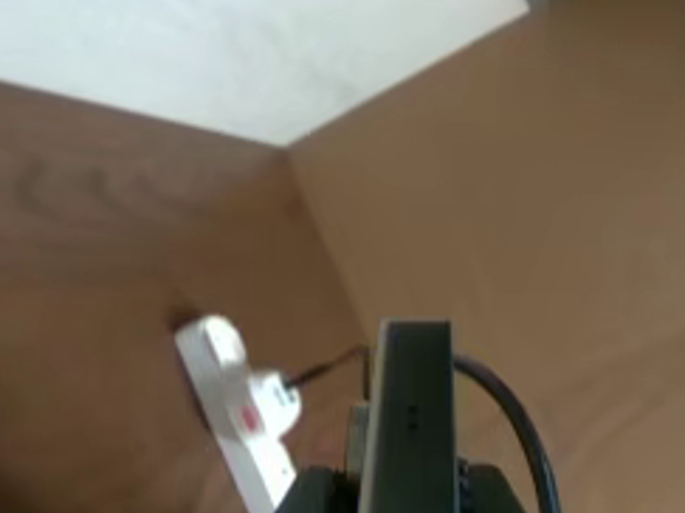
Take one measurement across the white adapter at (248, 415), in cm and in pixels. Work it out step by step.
Real size: about 7.2 cm
Edge pixels: (211, 433), (296, 394)
Size in the image = sqrt((296 - 211)^2 + (433 - 394)^2) = 94 px
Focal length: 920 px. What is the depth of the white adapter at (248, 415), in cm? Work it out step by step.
Depth = focal length * real size / size in the image = 920 * 7.2 / 94 = 70.5 cm
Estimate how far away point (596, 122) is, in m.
1.050
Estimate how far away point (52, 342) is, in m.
0.589
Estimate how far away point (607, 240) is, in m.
1.039
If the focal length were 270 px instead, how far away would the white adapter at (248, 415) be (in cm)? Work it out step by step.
Depth = focal length * real size / size in the image = 270 * 7.2 / 94 = 20.7 cm
